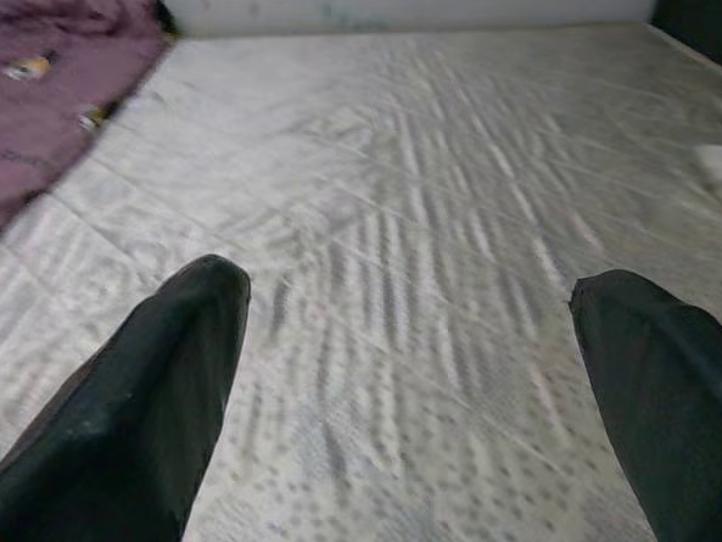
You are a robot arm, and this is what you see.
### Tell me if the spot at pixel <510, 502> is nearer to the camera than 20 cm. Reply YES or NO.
NO

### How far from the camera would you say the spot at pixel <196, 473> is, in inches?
Close to 3 in.

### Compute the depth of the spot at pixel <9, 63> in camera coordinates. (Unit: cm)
110 cm, roughly.

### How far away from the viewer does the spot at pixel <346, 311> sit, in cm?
Estimated at 56 cm.

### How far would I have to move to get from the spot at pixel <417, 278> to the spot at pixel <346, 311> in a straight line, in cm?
They're about 10 cm apart.

